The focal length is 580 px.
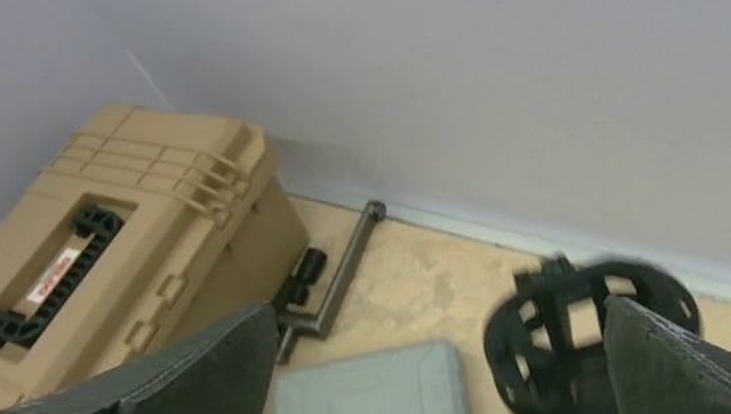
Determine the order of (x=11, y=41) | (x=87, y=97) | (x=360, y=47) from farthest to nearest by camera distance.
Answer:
(x=87, y=97), (x=11, y=41), (x=360, y=47)

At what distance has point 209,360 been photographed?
4.17 inches

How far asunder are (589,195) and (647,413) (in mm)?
495

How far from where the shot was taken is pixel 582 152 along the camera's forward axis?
0.53 meters

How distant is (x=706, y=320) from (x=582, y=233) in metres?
0.16

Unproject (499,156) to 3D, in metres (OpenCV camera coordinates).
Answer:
(0.141, -0.053, 0.596)

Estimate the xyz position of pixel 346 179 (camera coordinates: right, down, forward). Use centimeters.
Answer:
(-2.2, -3.6, 78.6)

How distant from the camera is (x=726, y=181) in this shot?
46.7cm

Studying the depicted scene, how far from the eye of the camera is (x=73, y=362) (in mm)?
496

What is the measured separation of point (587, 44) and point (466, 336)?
32.8 centimetres

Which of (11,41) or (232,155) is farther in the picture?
(11,41)

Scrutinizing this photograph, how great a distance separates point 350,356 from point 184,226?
20.6 cm

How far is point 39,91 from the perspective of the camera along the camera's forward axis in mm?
730

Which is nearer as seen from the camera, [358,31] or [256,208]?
[358,31]

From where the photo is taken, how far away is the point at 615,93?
457 mm

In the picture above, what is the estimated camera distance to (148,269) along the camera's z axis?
0.55 metres

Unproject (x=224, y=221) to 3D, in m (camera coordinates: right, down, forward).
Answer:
(-0.135, 0.015, 0.587)

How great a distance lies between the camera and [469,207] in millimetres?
696

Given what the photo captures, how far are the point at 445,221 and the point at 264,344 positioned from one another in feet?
1.95

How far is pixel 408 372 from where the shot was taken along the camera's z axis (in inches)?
22.16

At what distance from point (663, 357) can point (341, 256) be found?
64.5 cm

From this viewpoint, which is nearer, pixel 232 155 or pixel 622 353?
pixel 622 353

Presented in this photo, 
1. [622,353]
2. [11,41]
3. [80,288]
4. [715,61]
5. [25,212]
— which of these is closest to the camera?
[622,353]
